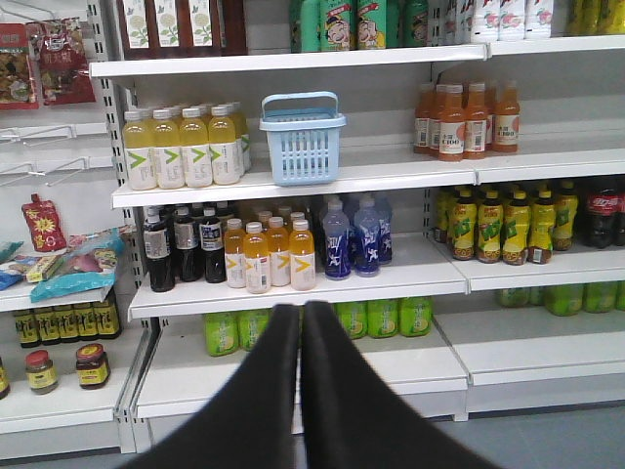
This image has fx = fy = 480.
Pixel (354, 203) is further than pixel (210, 58) by how much? Answer in a sentence.
My estimate is 0.27 meters.
How far does pixel (210, 58) sit from pixel (614, 326)? Tell me briefly.
Around 1.41 meters, point to point.
Depth of pixel (614, 326) from the viewer? Answer in a sentence.
Its depth is about 1.48 meters.
What's the depth to pixel (410, 400)? Answer in a sentence.
Its depth is about 1.33 meters.
depth of pixel (83, 54)
Tell me briefly.
Approximately 1.30 meters.
Report the depth value at pixel (585, 274). Answer in a sentence.
I'd estimate 1.30 meters.
Guess how far pixel (122, 259) is from the lens. Tell me briefly.
1.38 meters, roughly.
